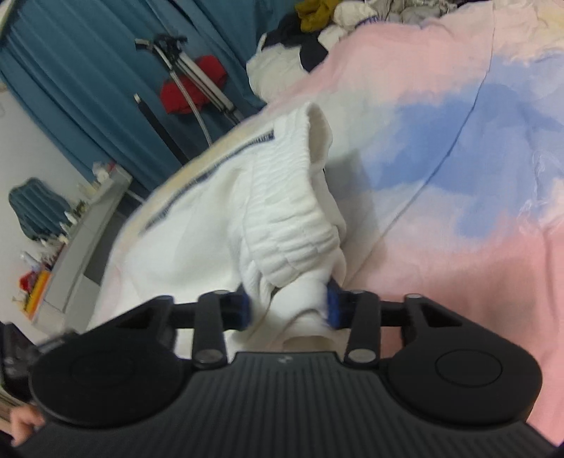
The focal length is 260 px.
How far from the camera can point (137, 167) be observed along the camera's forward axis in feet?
5.259

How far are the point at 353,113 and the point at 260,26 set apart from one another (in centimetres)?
113.0

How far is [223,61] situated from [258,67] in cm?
36.2

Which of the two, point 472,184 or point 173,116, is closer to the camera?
point 472,184

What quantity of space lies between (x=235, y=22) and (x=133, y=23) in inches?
23.79

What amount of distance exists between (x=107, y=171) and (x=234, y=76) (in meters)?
1.125

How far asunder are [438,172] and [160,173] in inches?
70.38

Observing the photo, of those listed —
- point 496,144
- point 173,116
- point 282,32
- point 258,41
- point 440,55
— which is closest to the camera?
point 496,144

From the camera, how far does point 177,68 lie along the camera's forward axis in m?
1.043

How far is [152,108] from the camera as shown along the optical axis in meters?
1.322

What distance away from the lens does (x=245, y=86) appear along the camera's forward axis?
50.31 inches

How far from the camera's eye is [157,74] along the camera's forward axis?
1193mm

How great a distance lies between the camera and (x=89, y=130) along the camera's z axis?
1369 millimetres

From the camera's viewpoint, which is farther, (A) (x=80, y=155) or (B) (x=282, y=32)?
(A) (x=80, y=155)

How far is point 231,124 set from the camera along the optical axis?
137.1 centimetres

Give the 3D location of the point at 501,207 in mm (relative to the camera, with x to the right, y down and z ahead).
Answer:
(169, -10, 158)

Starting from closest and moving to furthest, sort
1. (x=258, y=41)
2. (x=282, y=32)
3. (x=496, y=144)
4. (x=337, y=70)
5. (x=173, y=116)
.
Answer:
(x=496, y=144) → (x=337, y=70) → (x=282, y=32) → (x=258, y=41) → (x=173, y=116)

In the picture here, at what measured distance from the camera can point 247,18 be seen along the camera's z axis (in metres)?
1.006

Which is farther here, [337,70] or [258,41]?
[258,41]

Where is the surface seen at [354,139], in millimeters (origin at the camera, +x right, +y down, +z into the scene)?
(77, -92, 284)

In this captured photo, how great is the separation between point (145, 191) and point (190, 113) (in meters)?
0.747

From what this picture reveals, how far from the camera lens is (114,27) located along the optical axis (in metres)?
0.932

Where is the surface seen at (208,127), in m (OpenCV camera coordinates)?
(-0.446, -0.528, 1.380)
